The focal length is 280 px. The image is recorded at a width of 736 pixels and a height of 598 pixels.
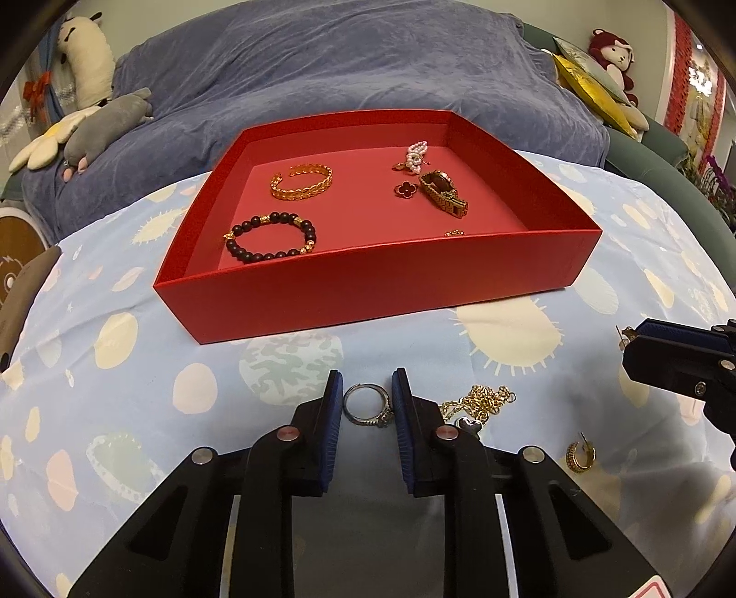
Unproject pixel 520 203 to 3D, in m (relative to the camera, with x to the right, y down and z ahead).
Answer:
(0.123, -0.087, 0.199)

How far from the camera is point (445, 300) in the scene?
146 mm

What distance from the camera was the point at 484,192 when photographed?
0.763 ft

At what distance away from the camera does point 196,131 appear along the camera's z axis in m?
0.542

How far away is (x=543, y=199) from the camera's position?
0.556ft

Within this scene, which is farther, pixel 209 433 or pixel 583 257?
pixel 583 257

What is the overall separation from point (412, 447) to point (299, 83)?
3.181 feet

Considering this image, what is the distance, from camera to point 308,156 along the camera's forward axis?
28.3 cm

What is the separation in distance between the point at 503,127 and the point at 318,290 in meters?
0.853

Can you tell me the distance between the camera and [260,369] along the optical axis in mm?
131

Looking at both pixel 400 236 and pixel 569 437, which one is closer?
pixel 569 437

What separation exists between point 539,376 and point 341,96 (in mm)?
752

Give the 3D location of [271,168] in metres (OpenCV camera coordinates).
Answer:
(-0.107, -0.153, 0.270)

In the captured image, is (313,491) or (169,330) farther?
(169,330)

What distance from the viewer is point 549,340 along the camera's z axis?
14.0 centimetres

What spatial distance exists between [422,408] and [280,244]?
148mm

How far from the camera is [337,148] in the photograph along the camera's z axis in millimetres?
285

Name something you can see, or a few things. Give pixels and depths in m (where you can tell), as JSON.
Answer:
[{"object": "gold chain necklace", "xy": [483, 399]}, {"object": "red tray", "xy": [368, 285], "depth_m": 0.127}, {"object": "grey-blue cover", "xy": [345, 69], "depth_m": 0.737}, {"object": "blue patterned cloth", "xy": [138, 368], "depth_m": 0.127}, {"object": "gold watch", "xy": [444, 193], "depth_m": 0.209}, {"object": "gold bangle", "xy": [301, 183]}]
